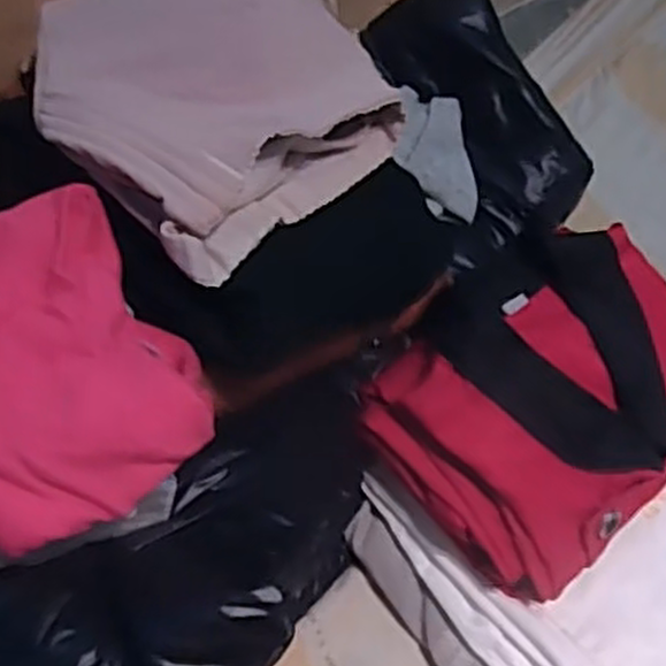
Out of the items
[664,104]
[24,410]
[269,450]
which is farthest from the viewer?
[664,104]

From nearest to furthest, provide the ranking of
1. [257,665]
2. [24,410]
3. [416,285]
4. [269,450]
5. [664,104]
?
1. [24,410]
2. [257,665]
3. [269,450]
4. [416,285]
5. [664,104]

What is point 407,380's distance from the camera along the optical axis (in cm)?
49.7

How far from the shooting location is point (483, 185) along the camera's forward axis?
1.978 feet

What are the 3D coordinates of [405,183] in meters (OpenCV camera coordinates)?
(0.039, -0.082, 0.490)

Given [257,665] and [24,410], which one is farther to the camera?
[257,665]

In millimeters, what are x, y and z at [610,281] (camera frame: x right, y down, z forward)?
(164, -31, 540)

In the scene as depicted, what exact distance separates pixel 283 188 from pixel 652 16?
646 mm

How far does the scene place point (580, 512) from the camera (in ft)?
1.620

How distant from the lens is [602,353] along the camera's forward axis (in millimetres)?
535

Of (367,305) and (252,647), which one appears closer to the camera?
(252,647)

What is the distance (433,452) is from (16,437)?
23.0 cm

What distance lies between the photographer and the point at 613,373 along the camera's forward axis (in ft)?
1.743

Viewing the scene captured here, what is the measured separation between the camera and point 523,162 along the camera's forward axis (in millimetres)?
602

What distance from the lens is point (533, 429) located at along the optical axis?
480 mm

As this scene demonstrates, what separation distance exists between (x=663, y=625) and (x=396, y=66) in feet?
1.285

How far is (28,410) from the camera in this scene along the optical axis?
337 millimetres

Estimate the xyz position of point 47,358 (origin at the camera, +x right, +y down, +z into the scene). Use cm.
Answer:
(-11.3, 1.0, 35.0)

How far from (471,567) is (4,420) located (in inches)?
11.04

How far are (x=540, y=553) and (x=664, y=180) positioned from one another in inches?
16.80

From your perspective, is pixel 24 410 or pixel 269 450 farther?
pixel 269 450

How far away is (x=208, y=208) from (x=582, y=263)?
25.9 cm

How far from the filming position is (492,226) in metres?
0.603
